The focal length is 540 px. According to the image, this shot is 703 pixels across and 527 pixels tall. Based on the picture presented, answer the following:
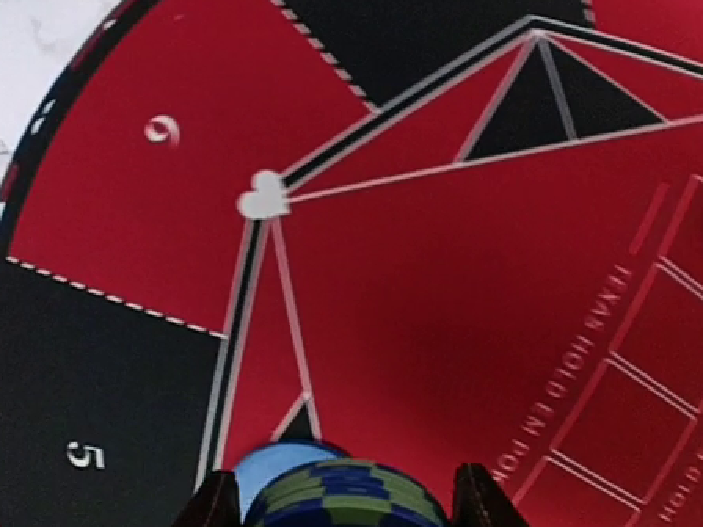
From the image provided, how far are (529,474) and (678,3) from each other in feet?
0.610

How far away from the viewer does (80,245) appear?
170mm

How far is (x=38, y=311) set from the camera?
16.9 centimetres

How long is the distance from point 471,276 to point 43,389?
15.1 cm

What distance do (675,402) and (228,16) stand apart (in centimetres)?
20.8

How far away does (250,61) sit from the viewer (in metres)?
0.173

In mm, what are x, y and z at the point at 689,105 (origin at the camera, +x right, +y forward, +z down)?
(127, 169, -56)

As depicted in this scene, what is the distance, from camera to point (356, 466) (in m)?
0.086

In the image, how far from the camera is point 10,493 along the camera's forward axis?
0.164 meters

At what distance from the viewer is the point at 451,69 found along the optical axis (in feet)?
0.563

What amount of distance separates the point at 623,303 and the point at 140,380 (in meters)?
0.161

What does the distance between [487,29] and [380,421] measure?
0.446ft

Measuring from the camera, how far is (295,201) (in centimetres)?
17.0

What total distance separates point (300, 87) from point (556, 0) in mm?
100

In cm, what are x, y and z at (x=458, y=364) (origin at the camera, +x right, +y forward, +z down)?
(3.3, 16.5, 3.2)

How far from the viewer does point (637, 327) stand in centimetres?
16.4

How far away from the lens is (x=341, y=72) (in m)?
0.172

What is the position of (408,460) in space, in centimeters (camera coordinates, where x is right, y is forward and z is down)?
(1.8, 16.3, 6.2)
